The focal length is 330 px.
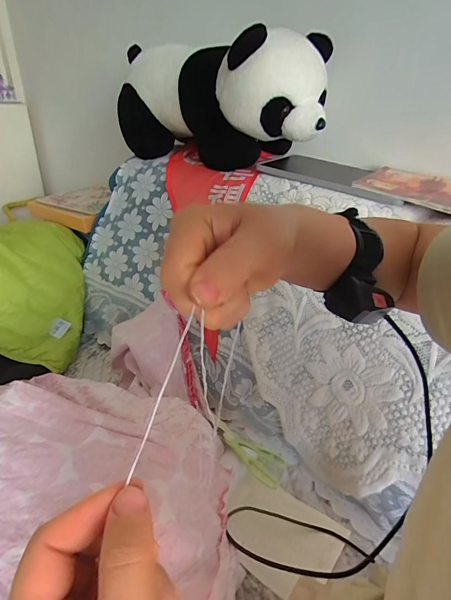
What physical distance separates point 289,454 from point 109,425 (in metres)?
0.351

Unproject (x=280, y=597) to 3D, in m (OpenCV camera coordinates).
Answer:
(0.075, 0.407, 0.458)

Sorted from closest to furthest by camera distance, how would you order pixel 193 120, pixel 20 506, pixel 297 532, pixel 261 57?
pixel 20 506 < pixel 297 532 < pixel 261 57 < pixel 193 120

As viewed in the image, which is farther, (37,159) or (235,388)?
(37,159)

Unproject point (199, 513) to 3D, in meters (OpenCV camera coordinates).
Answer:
(-0.032, 0.261, 0.409)

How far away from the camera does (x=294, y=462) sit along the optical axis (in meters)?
0.616

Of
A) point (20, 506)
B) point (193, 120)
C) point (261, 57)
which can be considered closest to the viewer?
point (20, 506)

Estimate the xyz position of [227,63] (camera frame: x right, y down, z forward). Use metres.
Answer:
(0.004, -0.427, 0.603)

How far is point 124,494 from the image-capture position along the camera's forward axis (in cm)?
14.7

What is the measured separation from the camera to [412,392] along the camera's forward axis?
481 millimetres

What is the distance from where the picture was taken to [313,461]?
0.581 m

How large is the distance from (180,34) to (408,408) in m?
1.081

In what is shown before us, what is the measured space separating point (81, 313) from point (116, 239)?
204 millimetres

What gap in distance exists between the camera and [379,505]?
19.92 inches

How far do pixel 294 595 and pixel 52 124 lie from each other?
1.905m

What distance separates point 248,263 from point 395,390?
42.2 cm

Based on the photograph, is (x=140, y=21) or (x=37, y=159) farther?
(x=37, y=159)

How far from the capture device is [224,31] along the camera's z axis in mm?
796

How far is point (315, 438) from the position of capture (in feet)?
1.888

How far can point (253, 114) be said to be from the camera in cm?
63.8

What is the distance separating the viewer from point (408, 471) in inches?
18.89

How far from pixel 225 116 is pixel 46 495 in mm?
705
